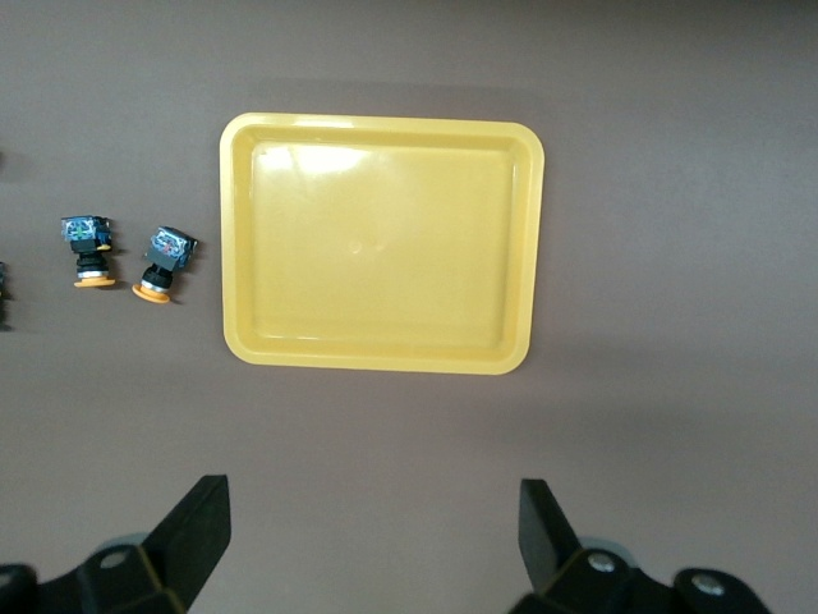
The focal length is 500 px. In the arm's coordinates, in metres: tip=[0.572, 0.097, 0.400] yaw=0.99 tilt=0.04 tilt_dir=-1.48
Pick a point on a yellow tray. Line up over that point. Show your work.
Yellow tray: pixel (378, 236)
Spot straight below the gripper: (409, 312)
Gap right in the picture ~ -0.033 m
Gap up in the picture ~ 0.086 m
Picture right, in the arm's axes = (cos(yaw), sin(yaw)) = (cos(0.99), sin(0.99)) = (0.549, 0.836)
Picture up, in the arm's axes = (-sin(yaw), cos(yaw)) = (-0.836, 0.549)
Move = gap right * picture right + gap up * picture up = -0.033 * (0.549, 0.836) + 0.086 * (-0.836, 0.549) = (-0.090, 0.020) m
Goal = tip + move = (0.572, 0.097) + (-0.090, 0.020) = (0.482, 0.117) m
Distance to move = sqrt((-0.090)**2 + 0.020**2) = 0.092 m
Already lined up (within 0.02 m)? 0.092 >= 0.02, so no
